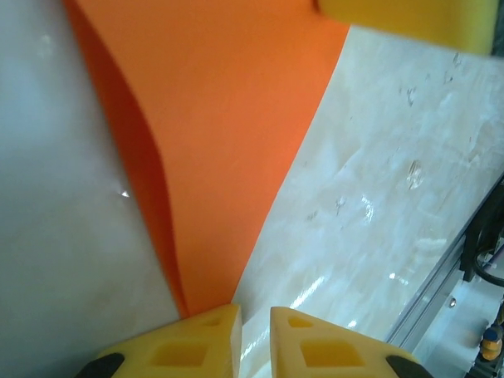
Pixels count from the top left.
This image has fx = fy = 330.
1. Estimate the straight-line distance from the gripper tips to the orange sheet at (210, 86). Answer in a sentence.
From the end effector fingertips to the orange sheet at (210, 86) it is 0.065 meters.
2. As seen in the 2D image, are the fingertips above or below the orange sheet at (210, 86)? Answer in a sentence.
The fingertips appear below the orange sheet at (210, 86) in the 2D image.
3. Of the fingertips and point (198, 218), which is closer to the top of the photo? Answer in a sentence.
Point (198, 218) is closer to the top edge than the fingertips.
